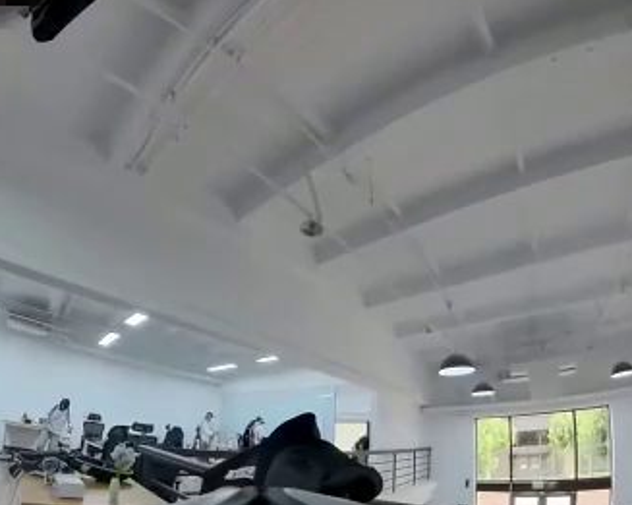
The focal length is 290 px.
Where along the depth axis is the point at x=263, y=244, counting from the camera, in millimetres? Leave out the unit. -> 3683
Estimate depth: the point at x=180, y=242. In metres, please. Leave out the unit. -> 2.719
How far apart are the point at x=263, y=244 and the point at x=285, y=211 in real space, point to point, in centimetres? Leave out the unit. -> 48.5
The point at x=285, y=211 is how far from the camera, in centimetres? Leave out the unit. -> 359.5
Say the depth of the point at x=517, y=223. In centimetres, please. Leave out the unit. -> 364.1
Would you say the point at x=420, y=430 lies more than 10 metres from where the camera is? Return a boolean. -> False
